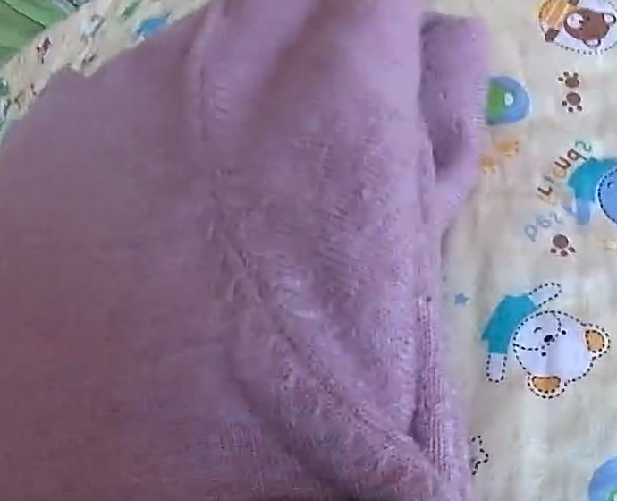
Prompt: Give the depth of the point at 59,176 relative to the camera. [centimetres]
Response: 19.6 cm

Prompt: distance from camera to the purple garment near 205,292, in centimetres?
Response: 13.1 cm

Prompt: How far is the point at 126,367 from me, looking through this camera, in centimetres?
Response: 13.6 cm

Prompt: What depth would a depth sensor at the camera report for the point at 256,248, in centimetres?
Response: 12.8 cm

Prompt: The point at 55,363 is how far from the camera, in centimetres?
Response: 15.1 cm

